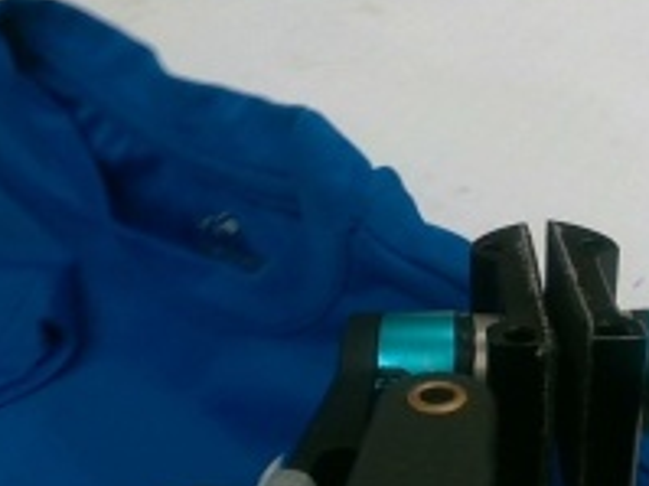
Input: Check whether point (422, 102) lies at a greater depth than the shirt near (21, 327). Format: JSON
Output: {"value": true}
Input: If I drew a straight line from point (565, 109) to the shirt near (21, 327), how long would it be in metres? A rough figure will do. Format: JSON
Output: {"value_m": 0.21}
Input: How much deeper does point (47, 99) sit in the image than point (220, 399) in metres? A rough figure will do. Format: JSON
Output: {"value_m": 0.04}
